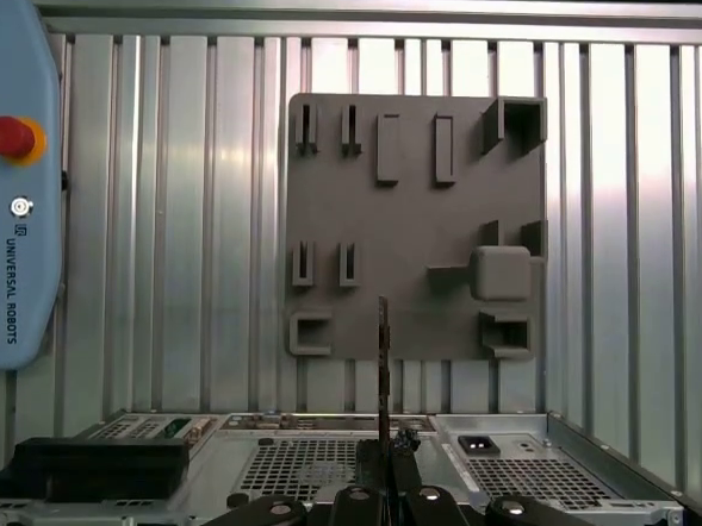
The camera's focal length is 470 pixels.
Prompt: Depth-wise, how much farther is pixel (442, 423) than pixel (621, 502)? A rough figure will do. Tell me briefly.
Response: The range offset of pixel (442, 423) beyond pixel (621, 502) is 15cm.

Prompt: What's the distance from my viewpoint to pixel (581, 400)? A rough figure will do. Tell me briefly.
Response: The depth at pixel (581, 400) is 39cm.

Prompt: what depth is pixel (217, 160) at
A rough figure will do. Use a full sentence.
Response: Relative to the camera, pixel (217, 160) sits at a depth of 39cm.

Prompt: From this vantage point, how far off is pixel (73, 311)? A rough figure will do. Use a full sentence.
Response: As far as I can tell, pixel (73, 311) is 39cm from the camera.

Prompt: At what distance from the camera does pixel (596, 412) appear? A rough figure will do. Tell me briefly.
Response: From the lens, pixel (596, 412) is about 39cm away.

Prompt: Depth to pixel (98, 39), please. A rough figure will do. Use a full sentence.
Response: Relative to the camera, pixel (98, 39) sits at a depth of 39cm.

Prompt: Say how far pixel (621, 502) is from pixel (73, 311). A rough figure will do. Tell me briefly.
Response: The Euclidean distance from pixel (621, 502) to pixel (73, 311) measures 40cm.

